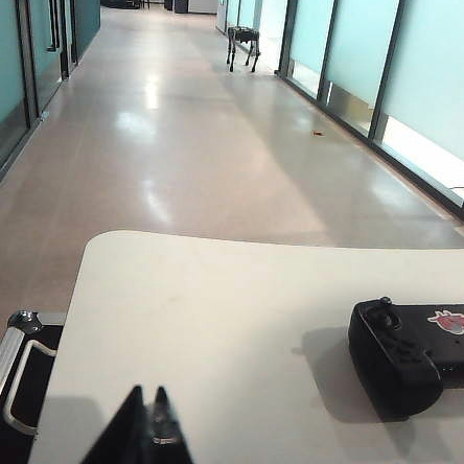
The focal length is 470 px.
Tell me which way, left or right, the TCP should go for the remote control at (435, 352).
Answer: Right.
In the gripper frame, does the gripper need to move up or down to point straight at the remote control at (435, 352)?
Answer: Go down.
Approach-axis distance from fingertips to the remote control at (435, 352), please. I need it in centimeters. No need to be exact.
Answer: Something like 24 centimeters.
